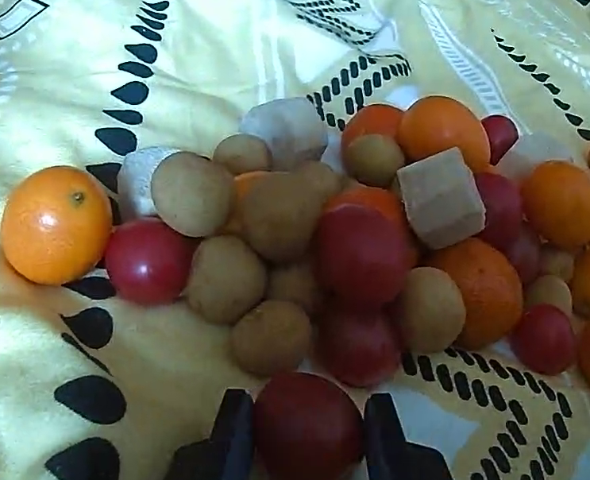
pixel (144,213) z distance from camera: 16 cm
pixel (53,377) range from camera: 11 cm
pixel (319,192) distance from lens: 15 cm
